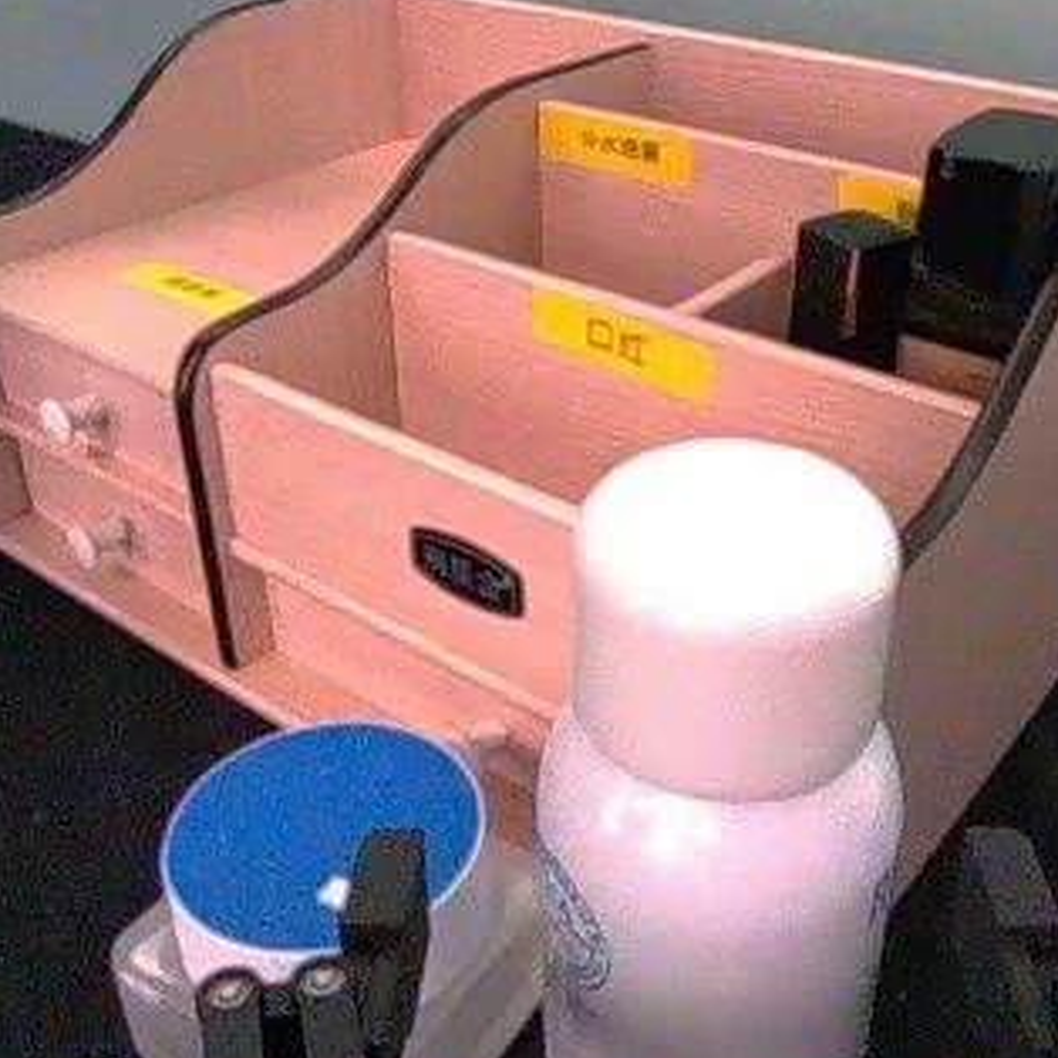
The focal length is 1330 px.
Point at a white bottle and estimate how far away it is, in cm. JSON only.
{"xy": [719, 796], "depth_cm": 14.0}
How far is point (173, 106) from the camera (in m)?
0.398
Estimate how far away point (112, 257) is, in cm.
37.3
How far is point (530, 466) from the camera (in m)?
0.331
